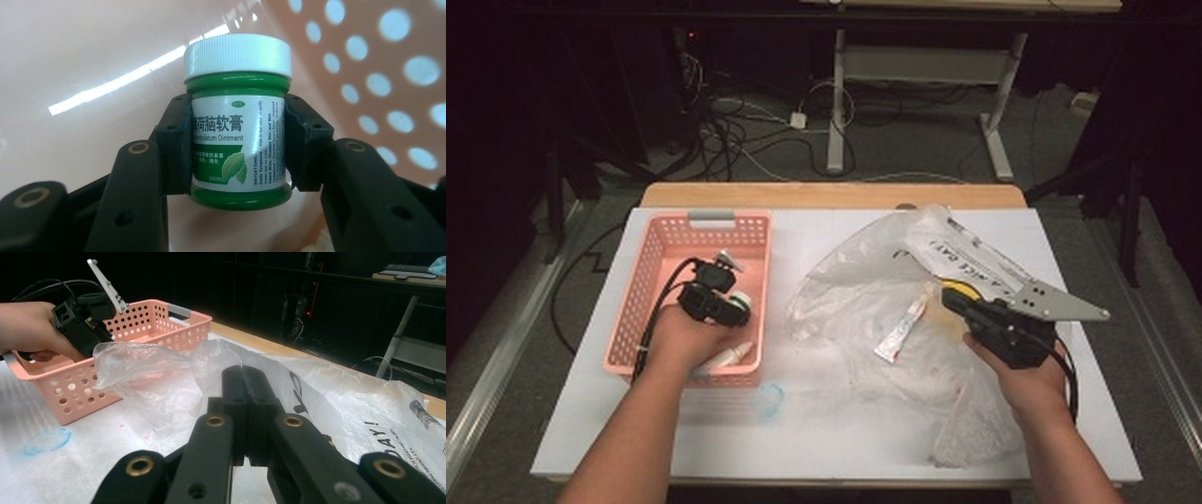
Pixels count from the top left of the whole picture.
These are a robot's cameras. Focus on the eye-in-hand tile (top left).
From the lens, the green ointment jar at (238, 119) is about 7.8 cm away.
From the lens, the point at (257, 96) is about 7.8 cm away.
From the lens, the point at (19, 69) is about 10.7 cm away.
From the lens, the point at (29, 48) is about 10.8 cm away.
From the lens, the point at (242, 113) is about 7.8 cm away.
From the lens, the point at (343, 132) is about 11.0 cm away.
